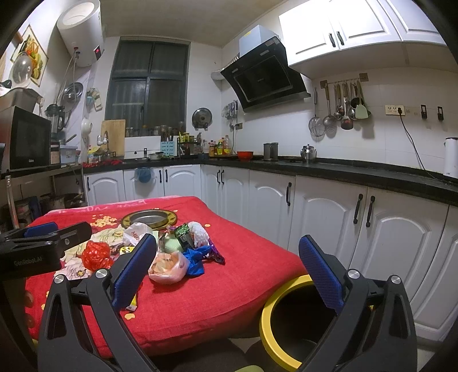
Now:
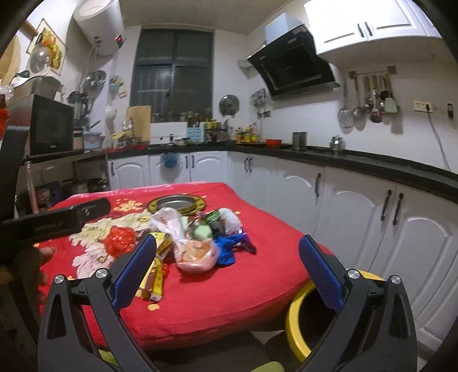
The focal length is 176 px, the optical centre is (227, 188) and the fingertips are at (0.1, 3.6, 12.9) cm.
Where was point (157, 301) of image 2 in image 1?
[133, 311]
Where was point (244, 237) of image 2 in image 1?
[212, 248]
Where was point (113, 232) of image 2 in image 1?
[89, 247]
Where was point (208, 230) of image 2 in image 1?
[178, 243]
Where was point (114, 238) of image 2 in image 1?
[90, 253]
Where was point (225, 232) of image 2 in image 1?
[194, 245]
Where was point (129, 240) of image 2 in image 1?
[104, 254]
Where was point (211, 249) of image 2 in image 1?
[180, 261]
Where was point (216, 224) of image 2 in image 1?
[185, 237]
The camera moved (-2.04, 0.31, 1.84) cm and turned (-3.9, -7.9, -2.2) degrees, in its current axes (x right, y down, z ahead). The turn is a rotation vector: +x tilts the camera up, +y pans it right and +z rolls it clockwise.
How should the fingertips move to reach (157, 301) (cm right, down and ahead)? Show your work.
Same point in image 1: (133, 311)
Lens distortion: too large to triangulate
Depth by eye ≈ 20.6 cm
Right of the camera ≈ -10.4 cm
Down from the camera ≈ 16.9 cm
Offset = (right, down, depth) - fingertips = (-10.4, 16.9, 20.6) - (0.1, 3.6, 12.9) = (-10.5, 13.3, 7.7) cm
Between the fingers? no
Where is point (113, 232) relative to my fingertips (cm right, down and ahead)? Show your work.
Same point in image 1: (89, 247)
Lens distortion: too large to triangulate
Depth by eye ≈ 26.1 cm
Right of the camera ≈ -20.6 cm
Down from the camera ≈ 8.1 cm
Offset = (right, down, depth) - fingertips = (-20.6, 8.1, 26.1) - (0.1, 3.6, 12.9) = (-20.7, 4.5, 13.2) cm
Between the fingers? no
